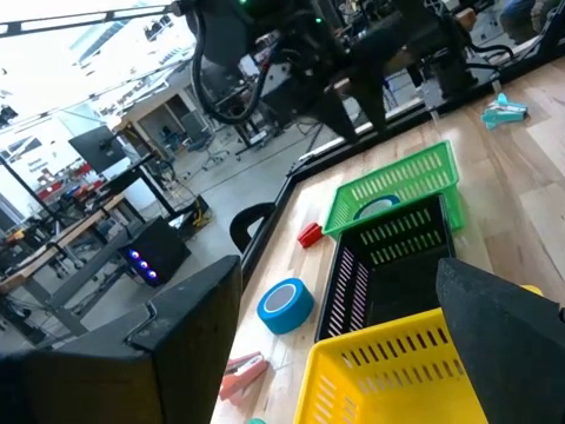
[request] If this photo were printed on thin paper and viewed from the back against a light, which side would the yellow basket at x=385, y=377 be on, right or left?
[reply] Left.
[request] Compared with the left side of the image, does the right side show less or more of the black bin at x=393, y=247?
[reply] More.
